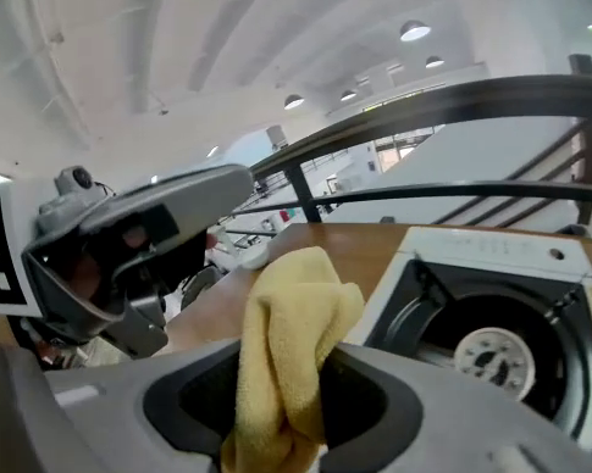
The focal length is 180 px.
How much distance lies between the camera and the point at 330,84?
5127mm

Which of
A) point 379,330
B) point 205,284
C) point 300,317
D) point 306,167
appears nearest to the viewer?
point 300,317

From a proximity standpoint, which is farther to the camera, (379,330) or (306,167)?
(306,167)

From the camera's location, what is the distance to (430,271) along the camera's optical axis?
0.18 metres

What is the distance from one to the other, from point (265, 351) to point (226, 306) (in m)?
0.41

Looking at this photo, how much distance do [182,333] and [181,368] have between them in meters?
0.45

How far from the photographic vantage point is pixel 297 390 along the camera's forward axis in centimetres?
6.3

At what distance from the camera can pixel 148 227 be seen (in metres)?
0.08

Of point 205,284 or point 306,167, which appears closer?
point 205,284

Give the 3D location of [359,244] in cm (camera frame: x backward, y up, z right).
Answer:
(-44.5, -1.8, 15.7)

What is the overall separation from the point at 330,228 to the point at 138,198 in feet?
1.81

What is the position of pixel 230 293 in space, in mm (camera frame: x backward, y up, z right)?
(-477, -156, -182)

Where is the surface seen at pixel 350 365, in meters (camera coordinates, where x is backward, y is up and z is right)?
(-0.064, -0.052, 0.023)

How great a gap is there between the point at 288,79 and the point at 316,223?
6.06 m

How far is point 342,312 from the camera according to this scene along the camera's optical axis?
0.09 m

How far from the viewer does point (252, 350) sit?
0.243ft

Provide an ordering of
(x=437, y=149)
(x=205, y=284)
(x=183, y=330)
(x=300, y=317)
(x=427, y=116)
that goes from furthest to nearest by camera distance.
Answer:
(x=437, y=149)
(x=205, y=284)
(x=183, y=330)
(x=427, y=116)
(x=300, y=317)

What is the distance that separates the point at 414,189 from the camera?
458mm

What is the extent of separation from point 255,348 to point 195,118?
562.2cm

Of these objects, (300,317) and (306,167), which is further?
(306,167)

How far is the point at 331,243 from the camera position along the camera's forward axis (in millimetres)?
506

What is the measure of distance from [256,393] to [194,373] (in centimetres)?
2.9

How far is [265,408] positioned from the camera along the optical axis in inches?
2.50
